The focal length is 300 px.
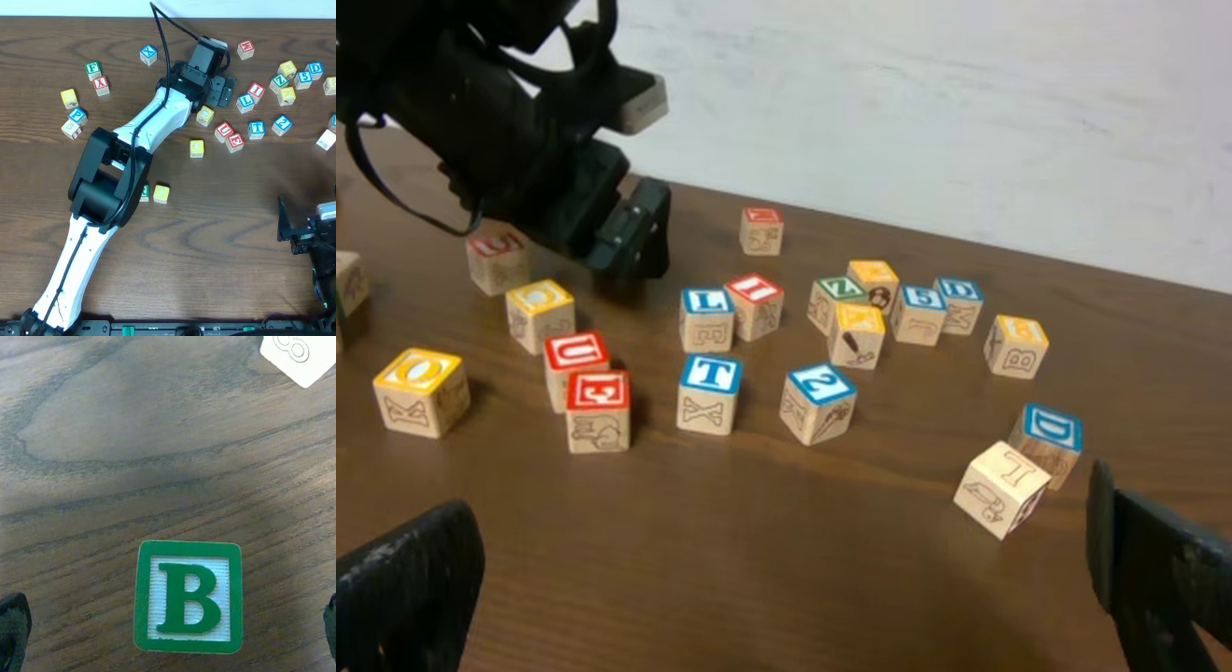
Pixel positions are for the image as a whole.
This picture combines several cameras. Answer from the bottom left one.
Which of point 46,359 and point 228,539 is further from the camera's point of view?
point 46,359

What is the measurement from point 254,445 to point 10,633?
11.3cm

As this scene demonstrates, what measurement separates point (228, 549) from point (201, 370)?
93mm

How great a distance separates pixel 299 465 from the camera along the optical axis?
12.7 cm

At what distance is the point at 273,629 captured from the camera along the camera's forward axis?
0.110 metres

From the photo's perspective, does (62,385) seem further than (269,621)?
Yes

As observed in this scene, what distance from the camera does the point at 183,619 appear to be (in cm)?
8.3

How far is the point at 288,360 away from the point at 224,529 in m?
0.081

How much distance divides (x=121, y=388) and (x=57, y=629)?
0.105 meters

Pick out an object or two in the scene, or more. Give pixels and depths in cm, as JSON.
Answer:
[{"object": "white-faced cube", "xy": [305, 355], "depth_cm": 12.4}]

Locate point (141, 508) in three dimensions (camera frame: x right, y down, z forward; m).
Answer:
(-0.011, 0.002, 0.124)

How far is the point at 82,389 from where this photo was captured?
14.0 cm

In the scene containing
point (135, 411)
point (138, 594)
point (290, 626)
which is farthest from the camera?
point (135, 411)

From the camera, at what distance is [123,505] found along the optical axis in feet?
0.408

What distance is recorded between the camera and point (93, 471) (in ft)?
0.423

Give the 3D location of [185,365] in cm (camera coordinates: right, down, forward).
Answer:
(0.8, -6.5, 14.2)

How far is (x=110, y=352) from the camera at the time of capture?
5.74 inches

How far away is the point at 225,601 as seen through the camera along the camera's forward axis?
0.275ft
